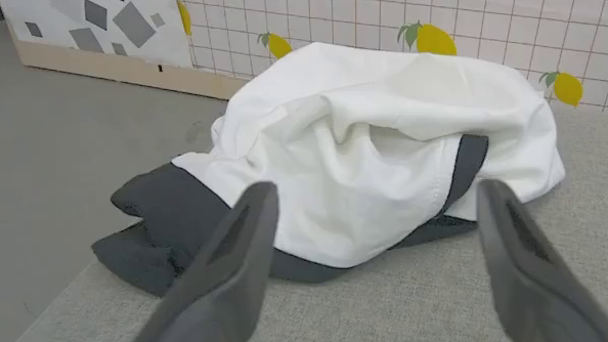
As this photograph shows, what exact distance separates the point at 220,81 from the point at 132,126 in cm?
23.2

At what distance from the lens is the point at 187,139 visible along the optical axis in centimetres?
115.5

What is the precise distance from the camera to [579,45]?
86.2cm

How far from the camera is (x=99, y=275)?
1.067 feet

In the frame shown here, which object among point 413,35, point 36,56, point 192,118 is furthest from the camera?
point 36,56

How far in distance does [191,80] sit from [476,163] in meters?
1.086

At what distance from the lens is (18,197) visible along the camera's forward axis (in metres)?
1.059

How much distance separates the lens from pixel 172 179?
1.076 feet

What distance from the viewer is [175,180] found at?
0.327 meters

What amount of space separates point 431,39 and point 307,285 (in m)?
0.784

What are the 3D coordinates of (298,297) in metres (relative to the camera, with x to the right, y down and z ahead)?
(-0.003, 0.072, 0.293)

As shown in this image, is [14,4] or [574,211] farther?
[14,4]

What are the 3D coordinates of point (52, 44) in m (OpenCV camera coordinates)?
(-0.661, -0.337, 1.388)

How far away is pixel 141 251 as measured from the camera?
319 millimetres

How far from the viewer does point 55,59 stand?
1.420 meters

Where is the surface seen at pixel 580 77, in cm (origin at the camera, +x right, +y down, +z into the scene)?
(51.8, -17.7, 89.3)

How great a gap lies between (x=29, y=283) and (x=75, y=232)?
12.0 centimetres

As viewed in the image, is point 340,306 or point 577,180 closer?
point 340,306

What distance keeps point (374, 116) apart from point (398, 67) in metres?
0.111

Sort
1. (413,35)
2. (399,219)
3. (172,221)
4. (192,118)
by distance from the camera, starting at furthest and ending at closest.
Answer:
(192,118), (413,35), (172,221), (399,219)

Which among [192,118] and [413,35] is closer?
[413,35]

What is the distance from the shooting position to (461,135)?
284 mm

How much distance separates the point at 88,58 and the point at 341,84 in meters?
1.170
